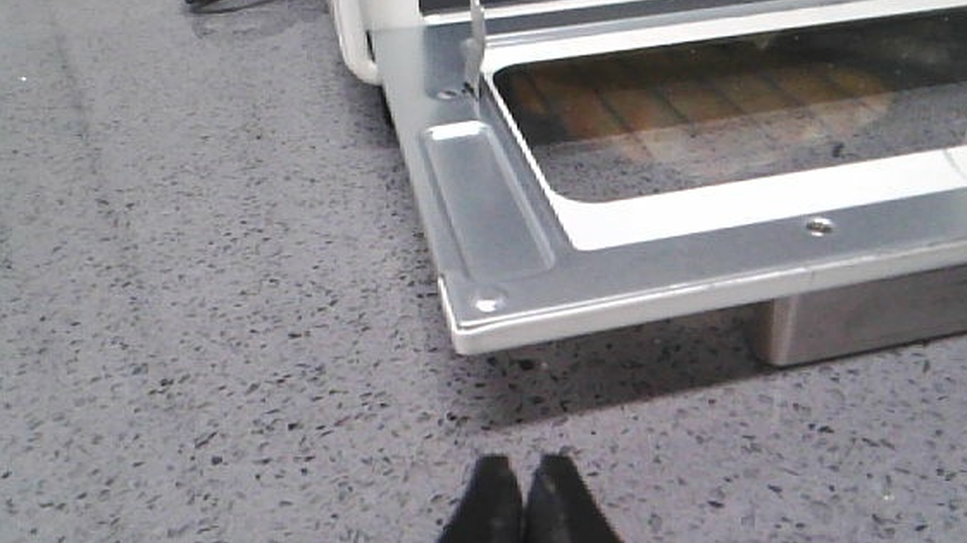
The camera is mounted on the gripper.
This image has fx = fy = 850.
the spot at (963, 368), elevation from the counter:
0.0cm
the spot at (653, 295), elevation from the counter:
3.4cm
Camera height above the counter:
13.7cm
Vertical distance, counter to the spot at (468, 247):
3.6cm
